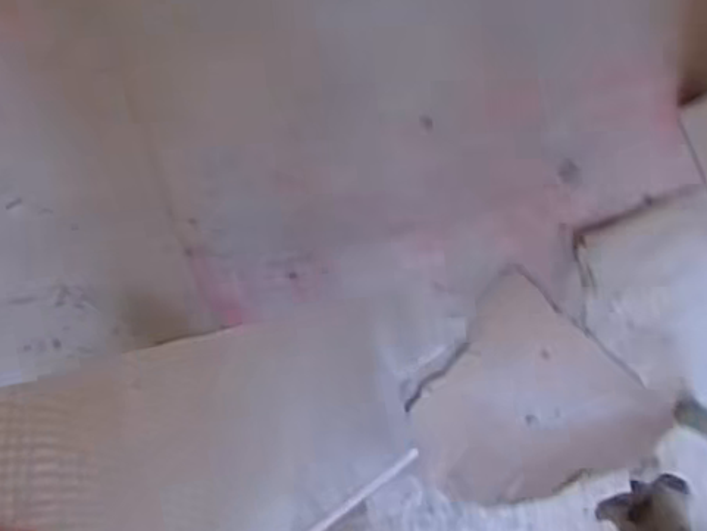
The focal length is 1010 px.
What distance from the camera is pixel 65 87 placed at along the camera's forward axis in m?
1.307

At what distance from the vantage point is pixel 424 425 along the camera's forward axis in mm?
1293

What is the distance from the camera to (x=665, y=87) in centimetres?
128.1

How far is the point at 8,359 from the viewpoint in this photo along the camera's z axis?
1.297m

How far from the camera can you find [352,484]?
78.8cm

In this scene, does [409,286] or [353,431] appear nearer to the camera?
[353,431]

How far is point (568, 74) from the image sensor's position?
1.280 meters

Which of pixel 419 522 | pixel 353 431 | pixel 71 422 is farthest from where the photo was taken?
pixel 419 522

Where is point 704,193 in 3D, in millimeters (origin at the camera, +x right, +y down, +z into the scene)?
(460, -95, 1287)

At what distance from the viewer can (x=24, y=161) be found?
130.7 centimetres

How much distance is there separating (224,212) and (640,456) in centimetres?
62.2

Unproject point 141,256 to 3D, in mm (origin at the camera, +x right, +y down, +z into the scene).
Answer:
(-256, -9, 1276)

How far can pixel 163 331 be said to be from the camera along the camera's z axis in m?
1.289

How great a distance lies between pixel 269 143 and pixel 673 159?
0.522 m

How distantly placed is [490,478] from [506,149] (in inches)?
16.82

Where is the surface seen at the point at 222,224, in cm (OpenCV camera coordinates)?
(-15.8, -4.9, 127.2)

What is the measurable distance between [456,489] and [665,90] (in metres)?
0.581

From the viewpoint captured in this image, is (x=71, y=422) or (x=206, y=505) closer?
(x=71, y=422)

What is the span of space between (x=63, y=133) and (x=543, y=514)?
2.535 feet

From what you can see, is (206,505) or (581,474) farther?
(581,474)

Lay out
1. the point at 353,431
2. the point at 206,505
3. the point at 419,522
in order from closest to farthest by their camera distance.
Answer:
the point at 206,505 → the point at 353,431 → the point at 419,522

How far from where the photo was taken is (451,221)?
1.311m

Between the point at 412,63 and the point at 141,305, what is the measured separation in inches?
18.04
